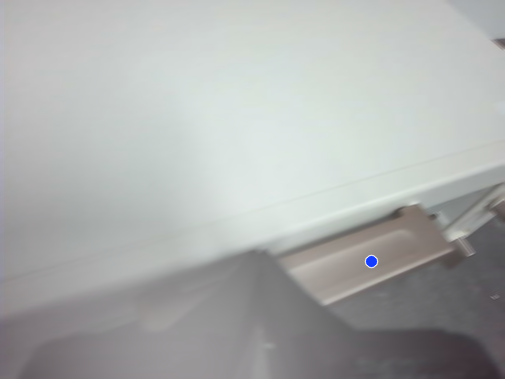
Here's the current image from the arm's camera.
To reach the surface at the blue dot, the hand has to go right.
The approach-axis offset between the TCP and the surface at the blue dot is 2.4 cm.
